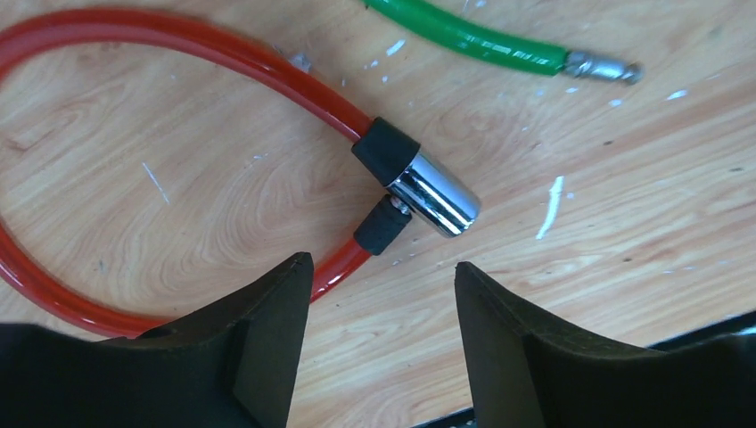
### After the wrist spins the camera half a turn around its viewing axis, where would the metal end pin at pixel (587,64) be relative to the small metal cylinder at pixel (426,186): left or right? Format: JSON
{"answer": "left"}

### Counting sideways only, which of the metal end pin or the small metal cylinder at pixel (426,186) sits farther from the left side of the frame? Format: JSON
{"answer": "the metal end pin"}

